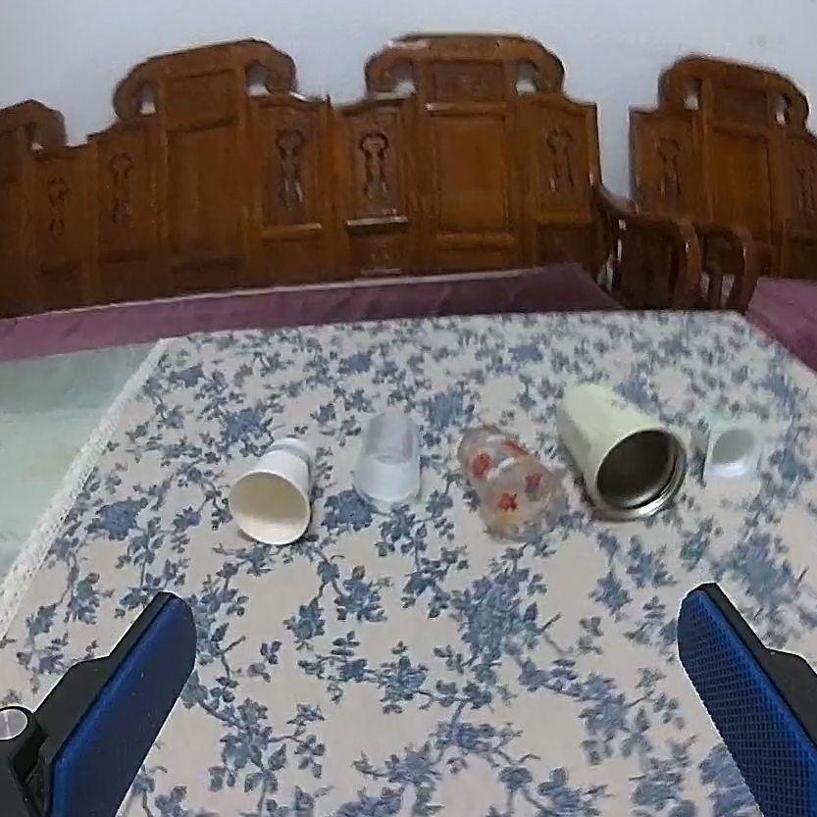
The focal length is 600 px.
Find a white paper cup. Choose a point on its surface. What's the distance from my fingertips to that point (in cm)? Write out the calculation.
Where the fingertips would meet: pixel (437, 581), depth ≈ 13.1 cm
White paper cup: pixel (273, 494), depth ≈ 48.7 cm
Forward = object depth − fingertip depth = 48.7 − 13.1 = 35.6 cm
Right of the fingertips ≈ -13.7 cm
Down from the fingertips ≈ 2.4 cm
Straight-line distance = √(forward² + right² + down²) = √(35.6² + (-13.7)² + 2.4²) = 38.2 cm
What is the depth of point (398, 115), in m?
1.419
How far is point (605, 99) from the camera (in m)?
1.453
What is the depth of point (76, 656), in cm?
36.9
